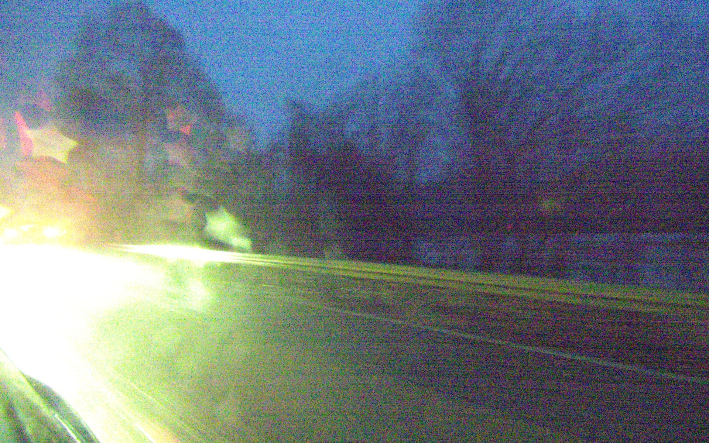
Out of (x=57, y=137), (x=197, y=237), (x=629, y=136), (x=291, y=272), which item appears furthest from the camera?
(x=197, y=237)

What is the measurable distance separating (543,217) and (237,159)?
55.2 metres

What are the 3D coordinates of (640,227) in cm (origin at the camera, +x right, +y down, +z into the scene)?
(1947, 46, 2463)

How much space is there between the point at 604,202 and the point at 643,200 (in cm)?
379

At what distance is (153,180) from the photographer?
25413 mm

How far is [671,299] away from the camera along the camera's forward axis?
4.13 m

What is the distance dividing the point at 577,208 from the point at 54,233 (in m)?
30.7

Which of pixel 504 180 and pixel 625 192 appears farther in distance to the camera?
pixel 504 180

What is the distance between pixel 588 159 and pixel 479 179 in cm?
881

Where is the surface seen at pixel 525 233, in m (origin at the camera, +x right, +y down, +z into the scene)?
(12.67, 0.95, 26.45)

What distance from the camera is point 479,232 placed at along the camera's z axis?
32.1 m

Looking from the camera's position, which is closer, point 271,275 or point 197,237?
point 271,275

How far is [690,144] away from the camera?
2224 centimetres

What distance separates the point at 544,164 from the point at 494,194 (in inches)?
190

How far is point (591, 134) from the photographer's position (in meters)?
24.3

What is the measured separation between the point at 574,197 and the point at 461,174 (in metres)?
8.69

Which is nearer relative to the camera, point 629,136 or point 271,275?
point 271,275

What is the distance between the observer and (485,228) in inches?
1088

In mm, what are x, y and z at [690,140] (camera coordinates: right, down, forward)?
(20505, -4687, 22138)

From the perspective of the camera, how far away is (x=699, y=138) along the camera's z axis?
72.1 ft

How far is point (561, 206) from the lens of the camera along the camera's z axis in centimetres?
2401

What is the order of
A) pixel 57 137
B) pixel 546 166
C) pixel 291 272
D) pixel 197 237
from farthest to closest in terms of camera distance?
1. pixel 197 237
2. pixel 57 137
3. pixel 546 166
4. pixel 291 272

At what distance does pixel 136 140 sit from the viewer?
2648cm
